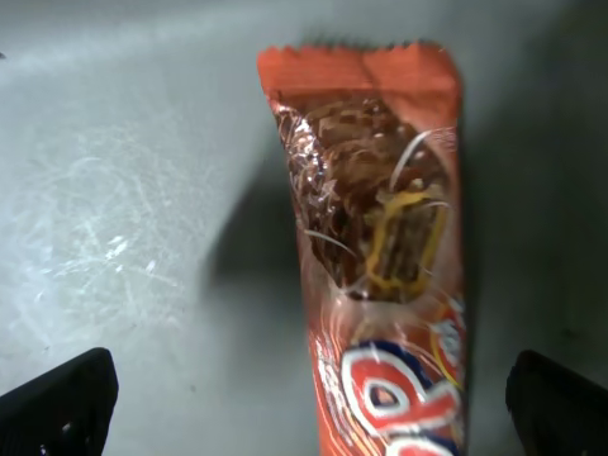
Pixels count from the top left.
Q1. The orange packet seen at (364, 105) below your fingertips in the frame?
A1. No.

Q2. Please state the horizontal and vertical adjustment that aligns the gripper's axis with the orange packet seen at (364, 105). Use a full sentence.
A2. Aligning the claw with the orange packet seen at (364, 105) in the end effector's frame takes 1.4 cm right and 5.5 cm up.

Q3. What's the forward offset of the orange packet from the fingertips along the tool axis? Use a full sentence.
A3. Along the tool axis, the orange packet sits beyond the tool tip by 3.2 cm.

